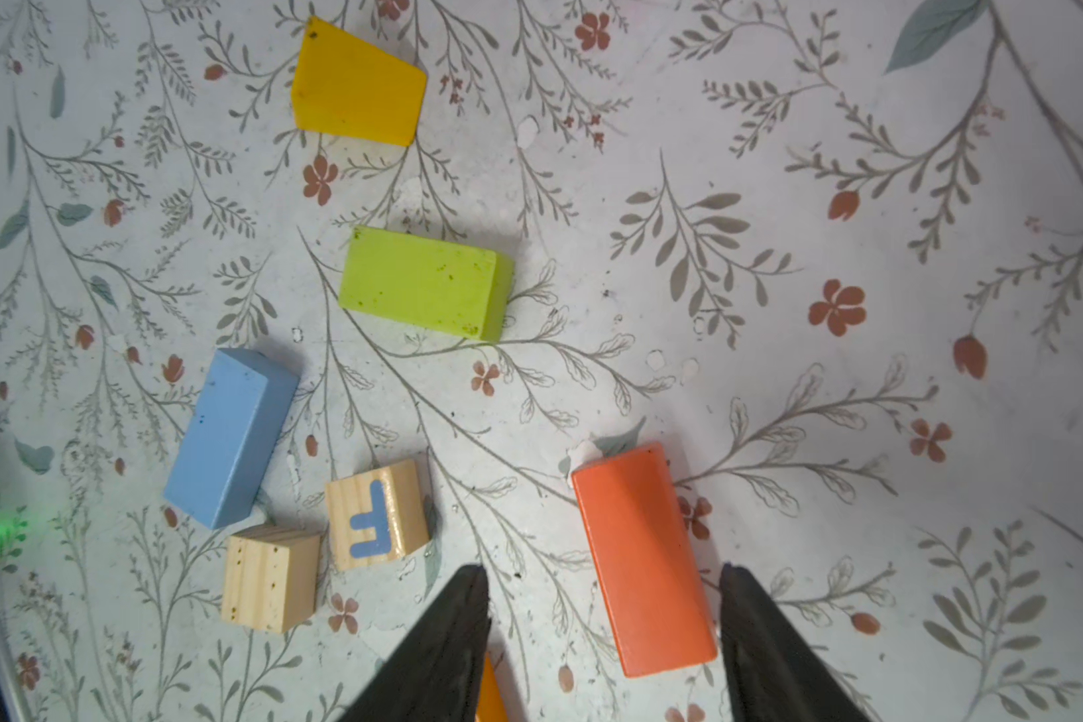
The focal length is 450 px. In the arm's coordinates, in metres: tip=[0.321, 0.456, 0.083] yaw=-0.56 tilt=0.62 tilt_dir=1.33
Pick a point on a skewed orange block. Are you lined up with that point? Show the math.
Skewed orange block: at (643, 557)
Going straight down, the gripper lands at: (630, 530)
Offset right in the image ≈ 0.004 m
Offset up in the image ≈ -0.008 m
Image right, in the arm's axes = (cos(yaw), sin(yaw)) = (cos(-0.56), sin(-0.56)) = (0.847, -0.531)
Image up, in the arm's axes = (-sin(yaw), cos(yaw)) = (0.531, 0.847)
Move = offset right × image right + offset up × image up = 0.004 × (0.847, -0.531) + (-0.008) × (0.531, 0.847) = (-0.001, -0.009) m
Goal = tip + move = (0.321, 0.456) + (-0.001, -0.009) = (0.320, 0.447) m
Distance to move = √((-0.001)² + (-0.009)²) = 0.009 m
Lined up (within 0.02 m)? 0.009 < 0.02, so yes
